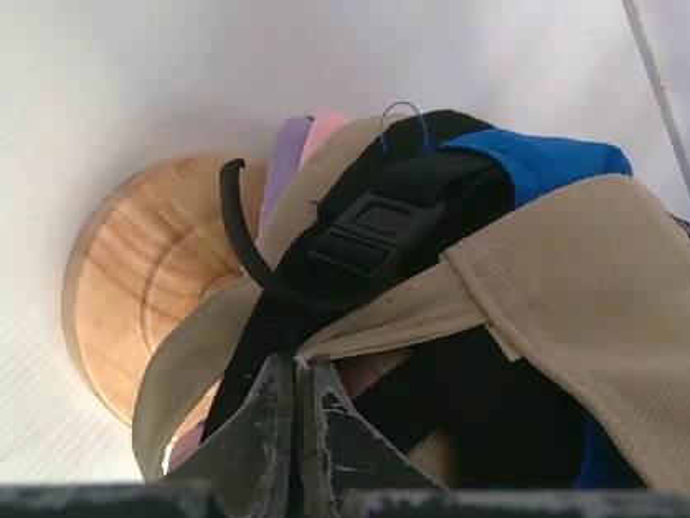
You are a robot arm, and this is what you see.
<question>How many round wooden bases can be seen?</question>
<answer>There is one round wooden base.</answer>
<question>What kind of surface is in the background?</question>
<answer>The background is a plain, pale whitish surface with a thin grey line at the right.</answer>
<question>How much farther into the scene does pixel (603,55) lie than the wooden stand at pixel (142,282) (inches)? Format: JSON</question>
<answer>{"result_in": 9.2}</answer>
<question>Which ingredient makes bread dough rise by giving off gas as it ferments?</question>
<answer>Yeast</answer>
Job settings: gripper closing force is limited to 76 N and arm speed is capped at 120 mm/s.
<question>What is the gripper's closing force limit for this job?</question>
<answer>76 N</answer>
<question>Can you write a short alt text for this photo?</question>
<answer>A gripper holds a tan fabric strap among straps and cloth hanging over a round wooden stand.</answer>
